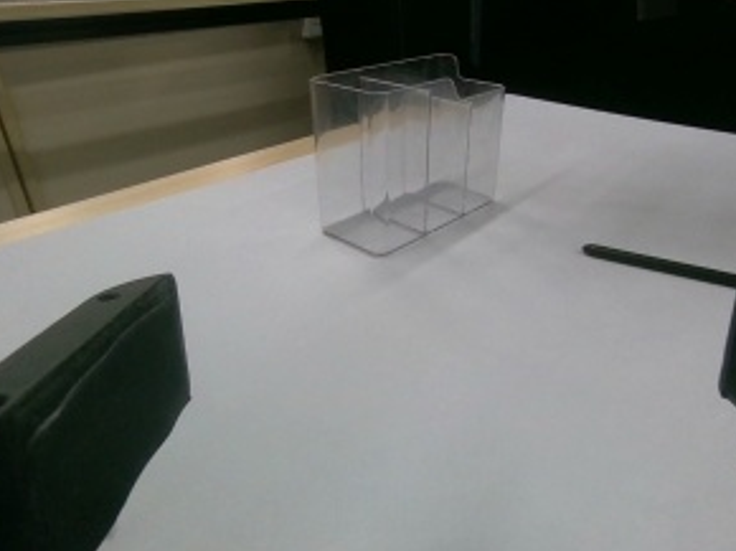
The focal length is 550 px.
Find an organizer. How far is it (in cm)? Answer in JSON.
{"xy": [407, 120], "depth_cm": 31.5}
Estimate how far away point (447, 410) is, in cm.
22.8
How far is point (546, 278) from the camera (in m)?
0.32
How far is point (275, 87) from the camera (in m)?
1.78
